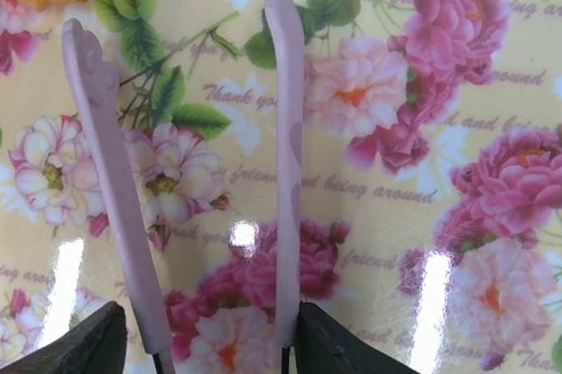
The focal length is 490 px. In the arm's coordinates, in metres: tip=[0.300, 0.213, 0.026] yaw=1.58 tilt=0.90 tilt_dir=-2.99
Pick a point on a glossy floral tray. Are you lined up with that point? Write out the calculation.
Glossy floral tray: pixel (504, 194)
Spot straight below the gripper: (218, 308)
Error right in the image ≈ 0.085 m
Error up in the image ≈ 0.035 m
Image right, in the arm's axes = (cos(yaw), sin(yaw)) = (cos(1.58), sin(1.58)) = (-0.009, 1.000)
Image up, in the arm's axes = (-sin(yaw), cos(yaw)) = (-1.000, -0.009)
Move = error right * image right + error up * image up = 0.085 * (-0.009, 1.000) + 0.035 * (-1.000, -0.009) = (-0.036, 0.085) m
New position = tip + move = (0.300, 0.213) + (-0.036, 0.085) = (0.264, 0.298) m
Distance to move = sqrt((-0.036)^2 + 0.085^2) = 0.092 m
Lined up (within 0.02 m)? 0.092 >= 0.02, so no
